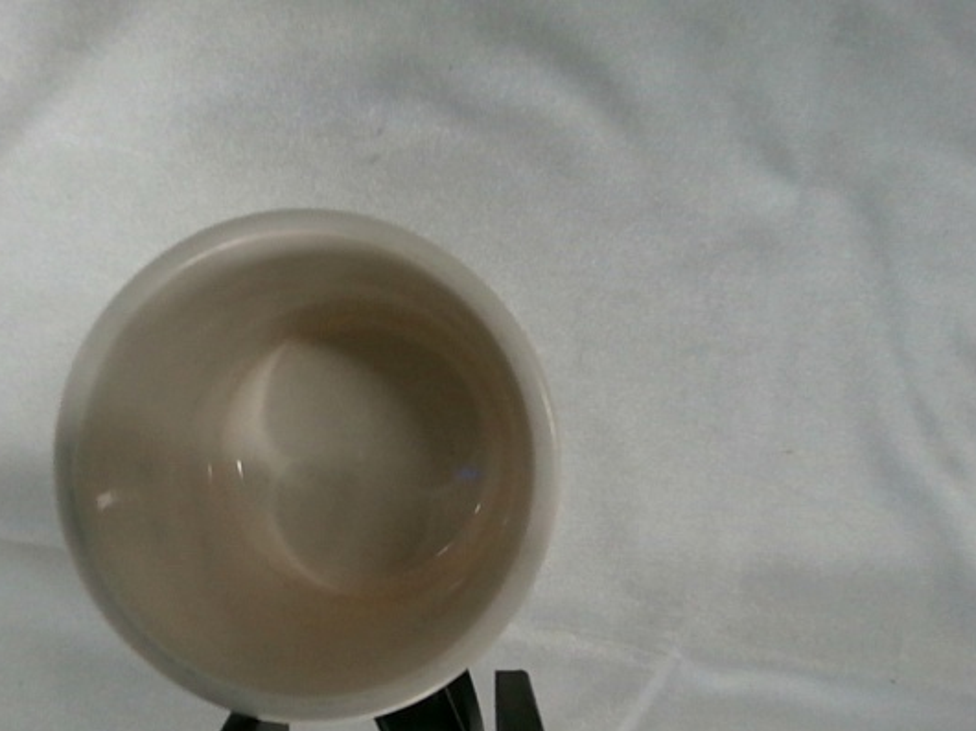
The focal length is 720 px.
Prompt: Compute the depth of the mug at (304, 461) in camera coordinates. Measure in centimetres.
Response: 20.3

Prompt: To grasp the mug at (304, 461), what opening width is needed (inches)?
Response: 4.5

